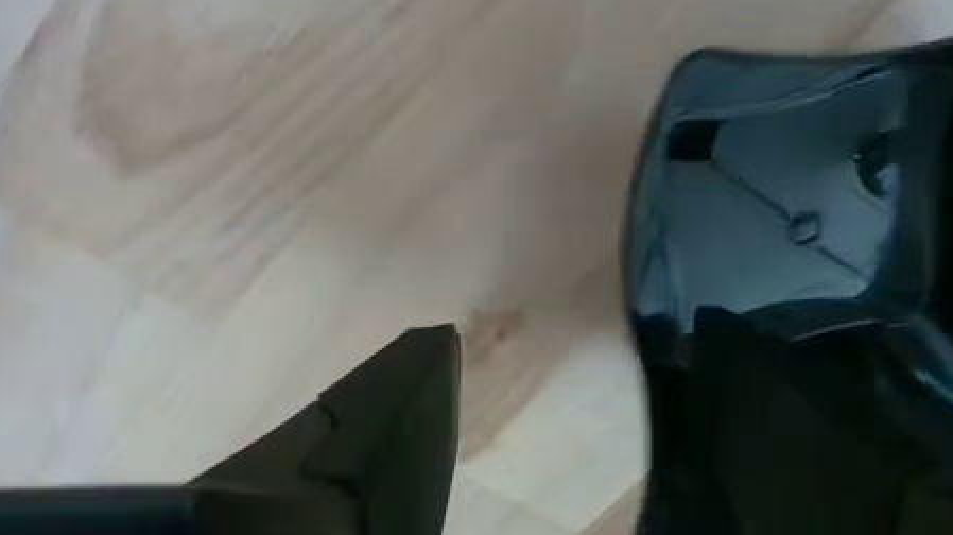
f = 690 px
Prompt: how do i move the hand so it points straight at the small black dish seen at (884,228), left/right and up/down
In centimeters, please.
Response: right 5.2, up 1.5

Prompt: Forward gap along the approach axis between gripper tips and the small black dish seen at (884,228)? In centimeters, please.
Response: 0.9

